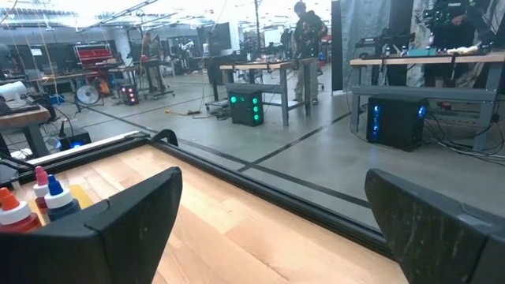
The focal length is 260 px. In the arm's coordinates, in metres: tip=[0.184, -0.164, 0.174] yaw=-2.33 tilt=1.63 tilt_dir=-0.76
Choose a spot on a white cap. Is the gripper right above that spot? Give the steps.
White cap: at (58, 200)
Where the gripper would land: below the picture
Offset right in the picture ≈ -0.267 m
Offset up in the picture ≈ 0.184 m
Picture right, in the arm's axes = (cos(yaw), sin(yaw)) = (cos(-2.33), sin(-2.33)) = (-0.688, -0.725)
Picture up, in the arm's axes = (-sin(yaw), cos(yaw)) = (0.725, -0.688)
Move = offset right · picture right + offset up · picture up = -0.267 · (-0.688, -0.725) + 0.184 · (0.725, -0.688) = (0.317, 0.067) m
New position = tip + move = (0.184, -0.164) + (0.317, 0.067) = (0.501, -0.097) m
Distance to move = √(0.317² + 0.067²) = 0.324 m
Lined up (within 0.02 m)? 0.324 ≥ 0.02, so no
